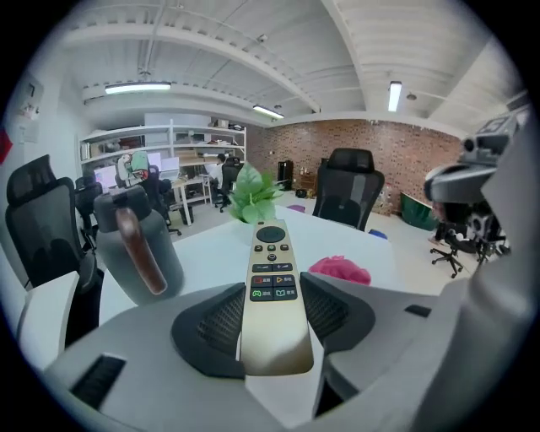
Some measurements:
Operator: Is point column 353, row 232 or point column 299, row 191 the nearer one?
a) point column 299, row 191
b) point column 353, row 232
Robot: b) point column 353, row 232
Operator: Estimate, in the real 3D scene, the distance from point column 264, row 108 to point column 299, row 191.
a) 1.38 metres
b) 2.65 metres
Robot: b) 2.65 metres
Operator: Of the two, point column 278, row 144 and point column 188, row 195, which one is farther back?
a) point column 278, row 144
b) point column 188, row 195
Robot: a) point column 278, row 144
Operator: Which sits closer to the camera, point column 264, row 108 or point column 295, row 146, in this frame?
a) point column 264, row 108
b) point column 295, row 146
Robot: a) point column 264, row 108
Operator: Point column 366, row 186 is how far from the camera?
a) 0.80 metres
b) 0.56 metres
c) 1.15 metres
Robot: a) 0.80 metres
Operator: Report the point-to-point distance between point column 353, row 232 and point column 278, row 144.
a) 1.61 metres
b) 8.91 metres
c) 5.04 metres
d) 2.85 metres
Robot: c) 5.04 metres
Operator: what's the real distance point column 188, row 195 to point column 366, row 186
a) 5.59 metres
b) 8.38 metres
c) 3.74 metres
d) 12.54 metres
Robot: c) 3.74 metres
